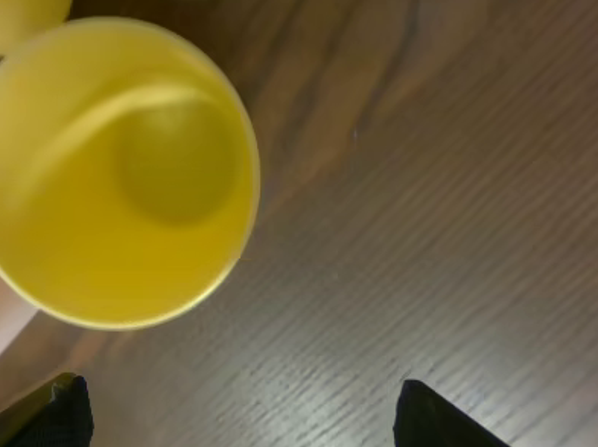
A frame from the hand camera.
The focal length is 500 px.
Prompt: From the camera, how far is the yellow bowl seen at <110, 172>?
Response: about 7.5 inches

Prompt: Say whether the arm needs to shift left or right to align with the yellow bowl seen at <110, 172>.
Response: left

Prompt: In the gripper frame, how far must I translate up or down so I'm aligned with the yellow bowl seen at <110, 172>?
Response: up: 0.6 inches

